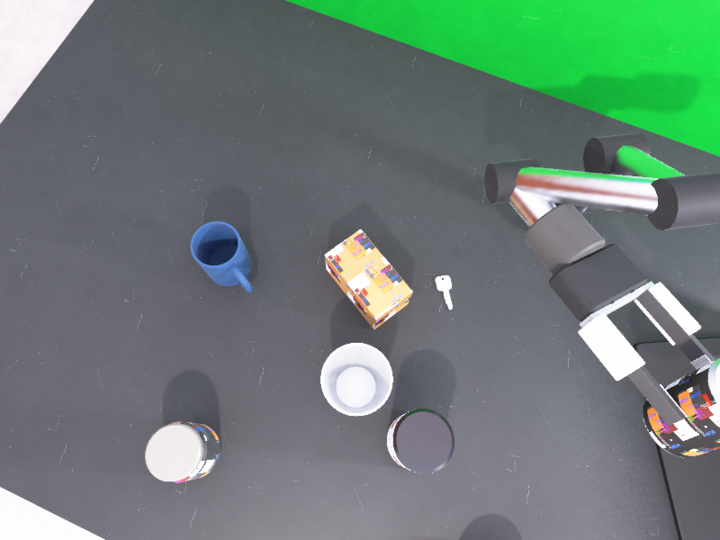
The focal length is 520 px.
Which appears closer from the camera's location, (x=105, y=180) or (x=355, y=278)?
(x=355, y=278)

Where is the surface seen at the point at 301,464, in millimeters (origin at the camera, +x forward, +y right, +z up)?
(711, -79, -265)

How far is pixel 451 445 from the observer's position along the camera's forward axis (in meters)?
0.617

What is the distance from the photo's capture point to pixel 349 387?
0.740m

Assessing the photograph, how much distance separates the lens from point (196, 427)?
651mm

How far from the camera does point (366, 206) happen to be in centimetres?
83.3

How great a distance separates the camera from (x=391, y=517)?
0.692 m

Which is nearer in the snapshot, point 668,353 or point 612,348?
point 612,348

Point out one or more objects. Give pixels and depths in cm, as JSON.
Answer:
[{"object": "cup", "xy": [356, 379], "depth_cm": 74.4}, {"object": "jar", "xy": [182, 452], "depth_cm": 62.3}, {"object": "box", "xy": [367, 279], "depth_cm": 72.2}, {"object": "key", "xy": [445, 288], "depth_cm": 79.0}]

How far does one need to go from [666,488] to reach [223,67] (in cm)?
94.1

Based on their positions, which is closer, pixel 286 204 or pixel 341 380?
pixel 341 380

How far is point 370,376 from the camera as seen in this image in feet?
2.446

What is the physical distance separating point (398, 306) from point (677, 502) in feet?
1.476

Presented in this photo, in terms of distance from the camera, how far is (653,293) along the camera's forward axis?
1.946ft

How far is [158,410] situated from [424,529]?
39.5cm

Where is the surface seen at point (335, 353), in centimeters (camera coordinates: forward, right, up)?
(65.6, -3.1, -10.4)

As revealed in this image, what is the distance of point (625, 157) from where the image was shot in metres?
0.602

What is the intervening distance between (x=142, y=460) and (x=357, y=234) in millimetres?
425
